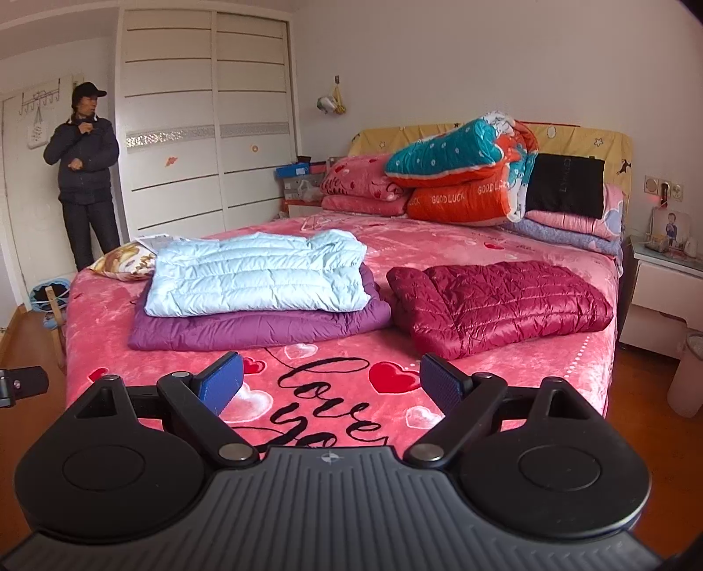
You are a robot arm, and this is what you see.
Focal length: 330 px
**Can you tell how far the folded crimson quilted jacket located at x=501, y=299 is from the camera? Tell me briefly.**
Its depth is about 497 millimeters.

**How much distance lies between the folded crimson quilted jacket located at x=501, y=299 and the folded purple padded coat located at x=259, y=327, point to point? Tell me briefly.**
About 420 millimeters, straight-line.

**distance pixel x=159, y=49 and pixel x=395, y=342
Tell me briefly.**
About 2580 millimeters, straight-line.

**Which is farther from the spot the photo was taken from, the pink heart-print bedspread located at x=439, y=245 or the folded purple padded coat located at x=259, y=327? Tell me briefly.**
The pink heart-print bedspread, it's more distant.

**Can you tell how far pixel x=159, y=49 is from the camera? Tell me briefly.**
Approximately 1631 millimeters.

